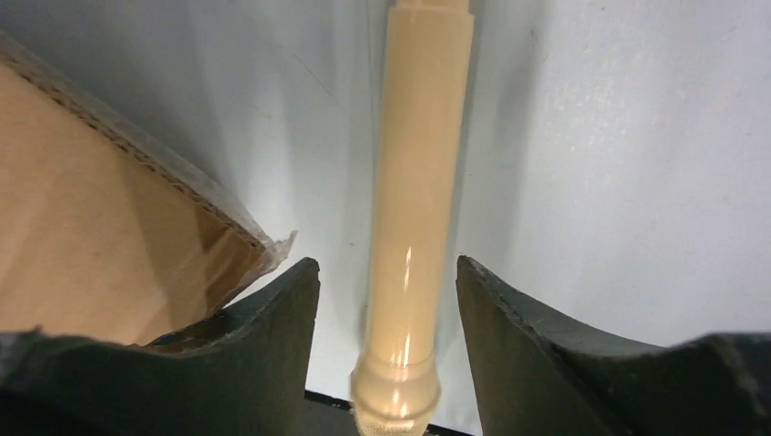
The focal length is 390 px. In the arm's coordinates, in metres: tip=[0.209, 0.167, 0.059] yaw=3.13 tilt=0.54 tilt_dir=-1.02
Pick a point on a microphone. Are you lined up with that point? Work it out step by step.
Microphone: at (418, 200)
Spot straight below the gripper: (394, 252)
Error right in the picture ≈ 0.008 m
Error up in the picture ≈ 0.022 m
Picture right, in the arm's axes = (cos(yaw), sin(yaw)) = (cos(3.13), sin(3.13)) = (-1.000, 0.012)
Picture up, in the arm's axes = (-sin(yaw), cos(yaw)) = (-0.012, -1.000)
Move = error right × picture right + error up × picture up = 0.008 × (-1.000, 0.012) + 0.022 × (-0.012, -1.000) = (-0.008, -0.022) m
Target = tip + move = (0.209, 0.167) + (-0.008, -0.022) = (0.201, 0.145) m
Length of the move = √((-0.008)² + (-0.022)²) = 0.023 m
Lined up (within 0.02 m)? 0.023 ≥ 0.02, so no
